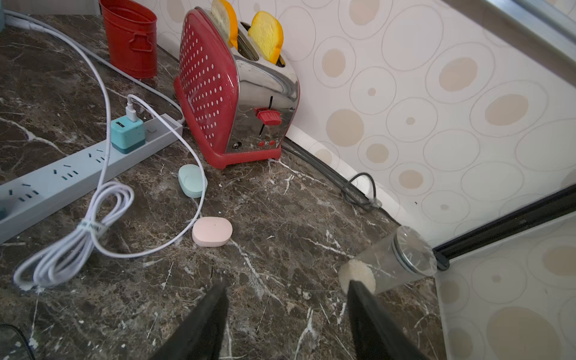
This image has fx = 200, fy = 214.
Which of the jar or the toaster does not have the other one to its left, from the camera's view?
=> the toaster
Would the gripper need to open less wide for the jar than for the green case at (192, 181)?
=> no
Looking from the camera, on which side of the jar would you fail to find the toaster, right or left?
=> right
In a top-to-bottom list of what's in the photo, would the toaster be placed after the jar?
=> no
